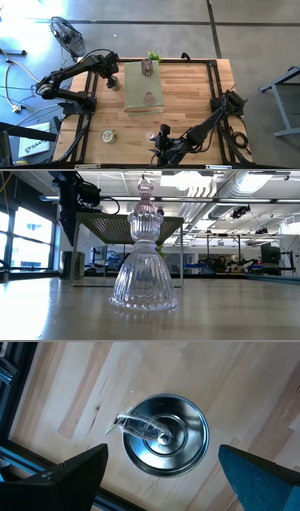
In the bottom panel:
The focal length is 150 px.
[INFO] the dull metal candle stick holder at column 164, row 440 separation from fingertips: 2 cm
